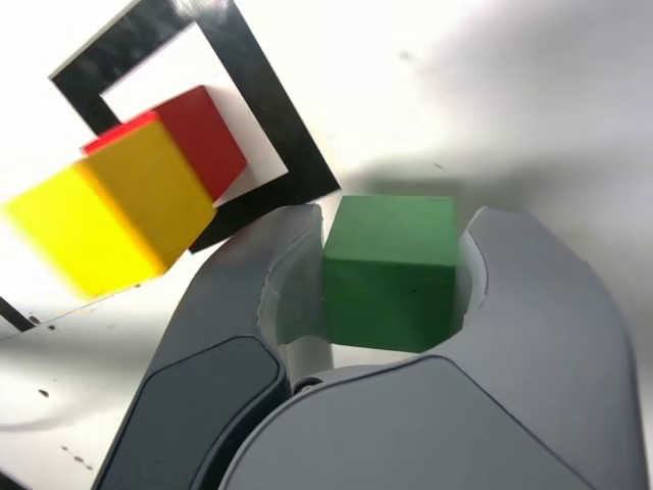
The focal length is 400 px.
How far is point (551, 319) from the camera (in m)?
0.07
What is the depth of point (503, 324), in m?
0.07
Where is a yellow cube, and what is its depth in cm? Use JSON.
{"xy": [116, 216], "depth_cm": 11.3}
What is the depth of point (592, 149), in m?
0.15
